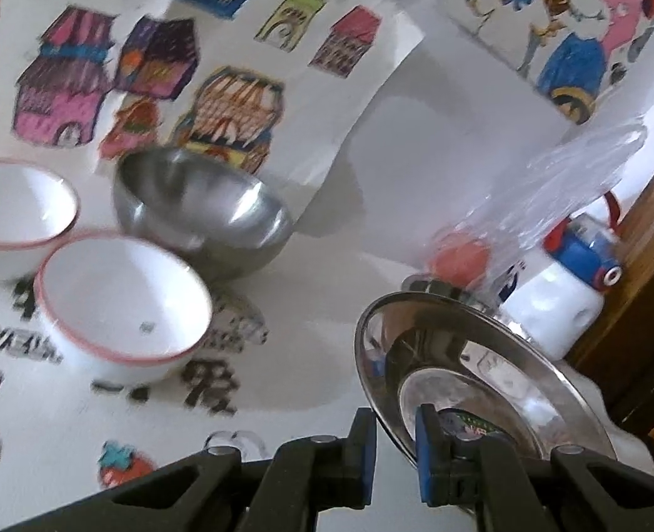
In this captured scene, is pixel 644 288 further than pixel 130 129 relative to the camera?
Yes

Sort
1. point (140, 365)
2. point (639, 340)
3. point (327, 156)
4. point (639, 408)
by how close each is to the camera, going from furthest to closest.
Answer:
point (639, 408), point (639, 340), point (327, 156), point (140, 365)

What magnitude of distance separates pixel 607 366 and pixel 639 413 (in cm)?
21.7

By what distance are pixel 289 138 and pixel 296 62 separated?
67 millimetres

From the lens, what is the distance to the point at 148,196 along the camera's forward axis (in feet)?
0.966

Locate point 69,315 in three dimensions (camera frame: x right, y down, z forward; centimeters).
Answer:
(-12.8, 2.1, 20.5)

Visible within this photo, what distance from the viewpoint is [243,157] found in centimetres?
38.5

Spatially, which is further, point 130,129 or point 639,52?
point 639,52

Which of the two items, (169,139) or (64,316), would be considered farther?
(169,139)

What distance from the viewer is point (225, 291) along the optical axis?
310 millimetres

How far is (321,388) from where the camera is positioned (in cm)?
27.6

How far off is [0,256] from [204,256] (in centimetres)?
11.6

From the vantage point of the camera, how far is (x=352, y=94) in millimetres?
387

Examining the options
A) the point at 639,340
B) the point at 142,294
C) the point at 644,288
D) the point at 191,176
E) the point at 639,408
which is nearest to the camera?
the point at 142,294

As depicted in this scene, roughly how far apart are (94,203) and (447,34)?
32.3 centimetres

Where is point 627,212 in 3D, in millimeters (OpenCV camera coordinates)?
(367, -74, 489)

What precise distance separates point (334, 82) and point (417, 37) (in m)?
0.079

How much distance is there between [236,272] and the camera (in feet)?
0.916

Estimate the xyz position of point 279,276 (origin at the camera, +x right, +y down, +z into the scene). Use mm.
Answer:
(-37, 8, 361)

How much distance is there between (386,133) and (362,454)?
0.363m

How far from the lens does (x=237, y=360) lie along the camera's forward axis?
0.260 m

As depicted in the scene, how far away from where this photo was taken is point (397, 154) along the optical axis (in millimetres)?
435

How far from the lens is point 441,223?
0.498 meters
